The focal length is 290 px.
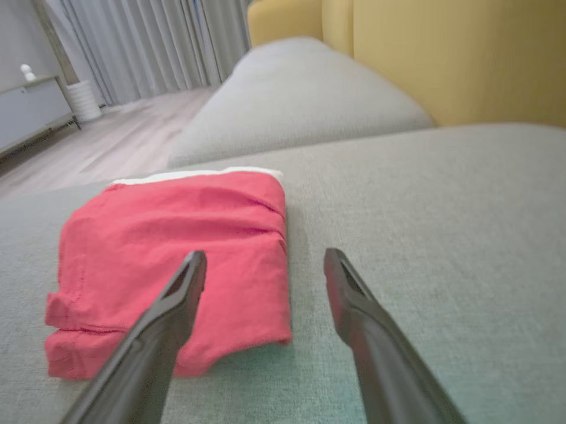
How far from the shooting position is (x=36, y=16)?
2.66m

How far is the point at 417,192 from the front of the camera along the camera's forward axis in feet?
0.87

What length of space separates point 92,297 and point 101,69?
4.17 metres

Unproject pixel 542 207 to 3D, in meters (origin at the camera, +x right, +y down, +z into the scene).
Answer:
(0.197, -0.003, 0.230)

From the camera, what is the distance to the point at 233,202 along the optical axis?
0.20 metres

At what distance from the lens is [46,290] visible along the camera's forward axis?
214mm

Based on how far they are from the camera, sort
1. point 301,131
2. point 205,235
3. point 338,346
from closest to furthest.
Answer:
1. point 338,346
2. point 205,235
3. point 301,131

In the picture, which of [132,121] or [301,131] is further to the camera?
[132,121]

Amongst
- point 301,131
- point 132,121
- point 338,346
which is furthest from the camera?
point 132,121

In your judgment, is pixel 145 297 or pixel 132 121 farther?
pixel 132 121

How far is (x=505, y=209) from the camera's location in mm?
232

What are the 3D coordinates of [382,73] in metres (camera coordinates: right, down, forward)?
(0.314, -0.438, 0.982)

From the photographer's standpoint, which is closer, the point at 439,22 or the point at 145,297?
the point at 145,297

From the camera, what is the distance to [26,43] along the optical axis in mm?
2531

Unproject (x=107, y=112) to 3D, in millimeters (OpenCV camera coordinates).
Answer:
(-1950, -1115, 3161)

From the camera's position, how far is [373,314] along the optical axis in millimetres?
79

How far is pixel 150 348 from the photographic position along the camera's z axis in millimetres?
66

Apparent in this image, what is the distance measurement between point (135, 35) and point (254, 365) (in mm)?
4012

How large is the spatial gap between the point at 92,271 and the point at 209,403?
4.22 inches

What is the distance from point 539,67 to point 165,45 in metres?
3.65

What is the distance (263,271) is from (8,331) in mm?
200

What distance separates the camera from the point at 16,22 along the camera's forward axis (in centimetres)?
244.5

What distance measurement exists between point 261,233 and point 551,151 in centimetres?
32.1
